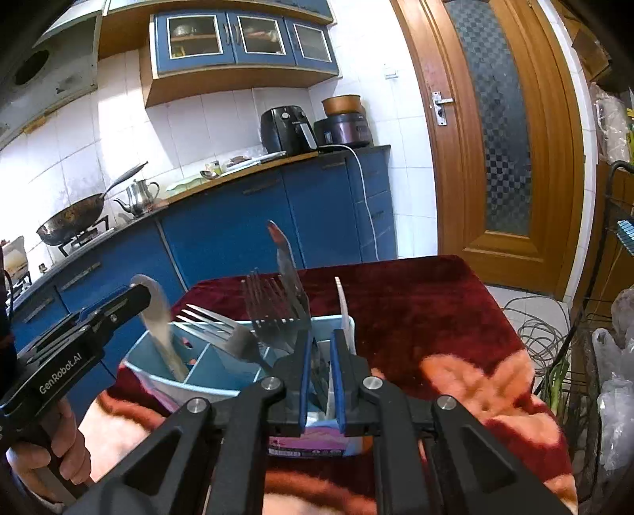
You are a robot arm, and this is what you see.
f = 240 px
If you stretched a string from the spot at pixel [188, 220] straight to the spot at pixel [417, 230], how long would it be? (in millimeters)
About 1265 millimeters.
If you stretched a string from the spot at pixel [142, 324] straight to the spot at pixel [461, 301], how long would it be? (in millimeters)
About 781 millimeters.
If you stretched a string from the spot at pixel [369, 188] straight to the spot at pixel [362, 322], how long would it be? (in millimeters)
About 1076 millimeters.
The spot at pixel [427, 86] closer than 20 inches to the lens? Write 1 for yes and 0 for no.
0
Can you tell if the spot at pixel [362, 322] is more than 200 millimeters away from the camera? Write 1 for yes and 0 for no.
1
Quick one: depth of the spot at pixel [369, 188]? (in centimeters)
About 121.6 centimeters.
